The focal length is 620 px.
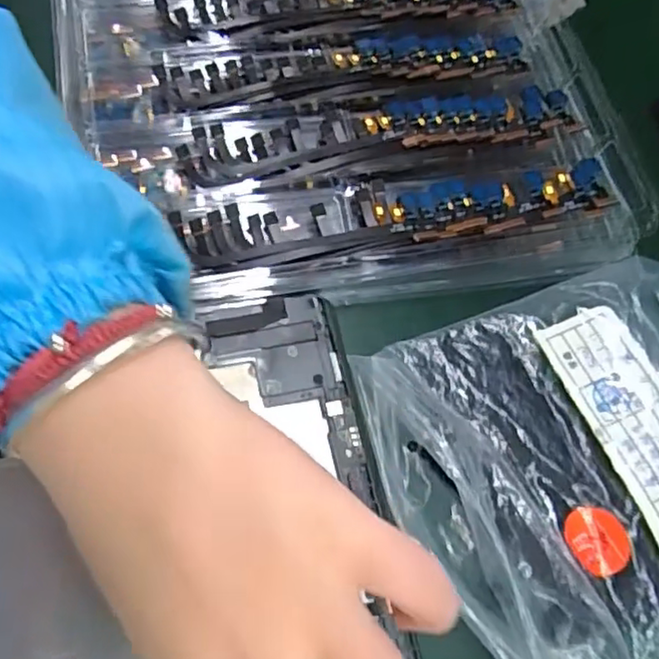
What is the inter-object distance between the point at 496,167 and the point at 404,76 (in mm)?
65

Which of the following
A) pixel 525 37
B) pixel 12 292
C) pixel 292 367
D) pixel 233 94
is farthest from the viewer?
pixel 525 37

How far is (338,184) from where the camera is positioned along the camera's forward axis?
285mm

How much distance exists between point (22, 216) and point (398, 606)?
0.131m

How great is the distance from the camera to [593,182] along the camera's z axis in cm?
30.2

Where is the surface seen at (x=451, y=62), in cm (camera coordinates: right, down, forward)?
(6.1, -14.0, 31.5)

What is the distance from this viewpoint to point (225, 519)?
0.150 meters

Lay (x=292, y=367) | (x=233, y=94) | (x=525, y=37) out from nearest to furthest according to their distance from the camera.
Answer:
(x=292, y=367) → (x=233, y=94) → (x=525, y=37)

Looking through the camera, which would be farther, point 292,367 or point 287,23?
point 287,23

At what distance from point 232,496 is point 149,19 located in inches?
10.49

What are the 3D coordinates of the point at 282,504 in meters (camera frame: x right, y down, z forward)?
(-0.013, 0.041, 0.156)

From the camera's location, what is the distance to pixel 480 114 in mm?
305

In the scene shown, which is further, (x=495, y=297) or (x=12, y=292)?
(x=495, y=297)

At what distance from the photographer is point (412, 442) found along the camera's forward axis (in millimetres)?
277

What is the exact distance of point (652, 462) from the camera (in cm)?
27.3

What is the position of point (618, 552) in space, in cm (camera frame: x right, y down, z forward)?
(11.0, 8.5, 27.0)

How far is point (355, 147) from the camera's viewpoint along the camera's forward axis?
290mm

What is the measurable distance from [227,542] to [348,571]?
1.22 inches

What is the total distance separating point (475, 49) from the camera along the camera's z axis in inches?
12.54

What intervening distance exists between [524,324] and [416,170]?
0.085 metres

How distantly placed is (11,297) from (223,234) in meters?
0.140

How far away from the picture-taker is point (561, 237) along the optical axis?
0.969ft

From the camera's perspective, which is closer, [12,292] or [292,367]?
[12,292]
